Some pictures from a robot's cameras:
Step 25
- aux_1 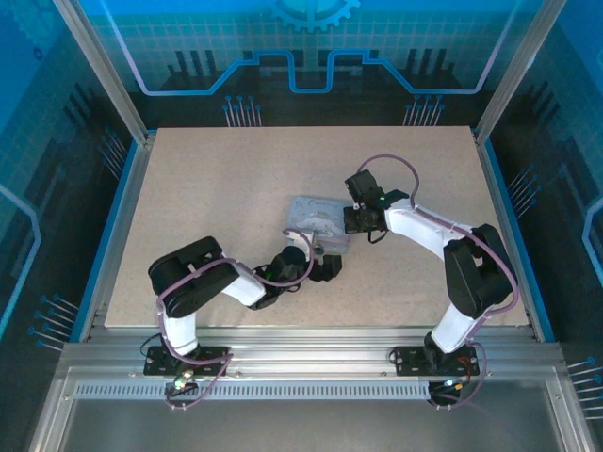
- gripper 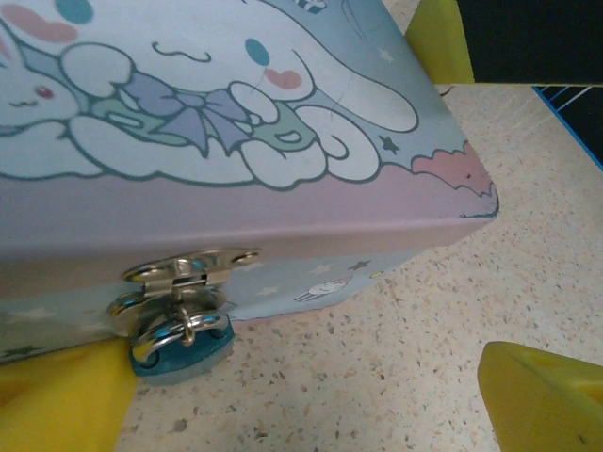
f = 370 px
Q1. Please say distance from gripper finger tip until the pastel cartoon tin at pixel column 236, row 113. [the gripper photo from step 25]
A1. 6.2 cm

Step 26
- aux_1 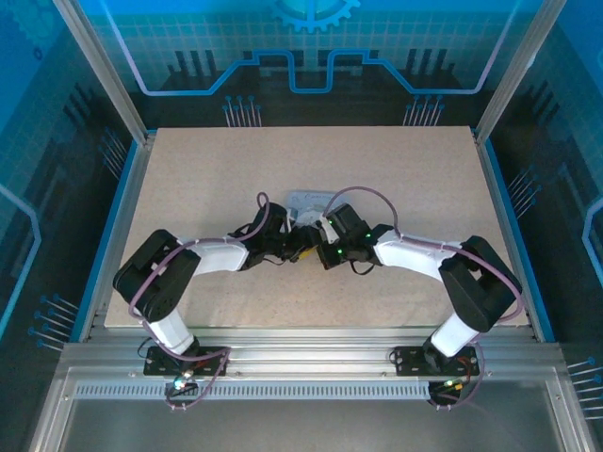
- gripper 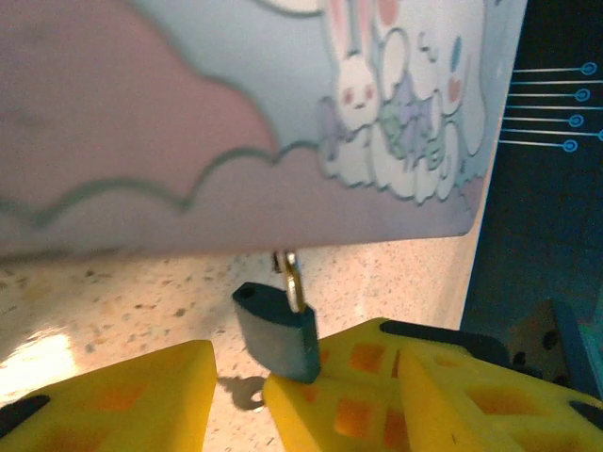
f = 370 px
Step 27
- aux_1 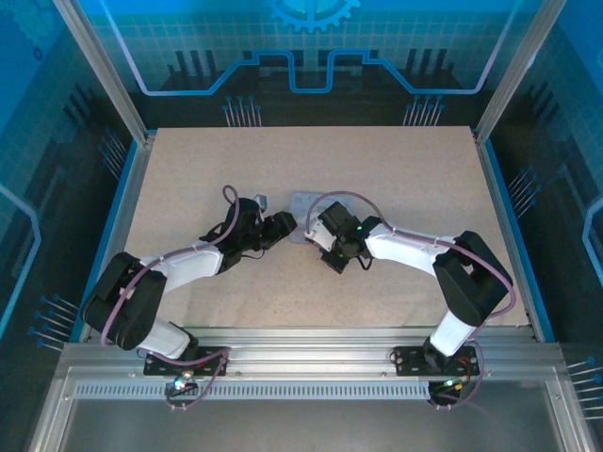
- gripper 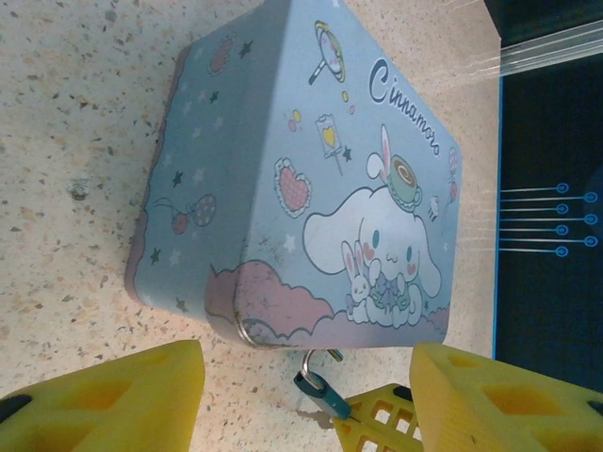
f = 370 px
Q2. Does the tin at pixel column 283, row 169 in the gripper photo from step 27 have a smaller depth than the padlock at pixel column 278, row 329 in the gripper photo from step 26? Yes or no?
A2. no

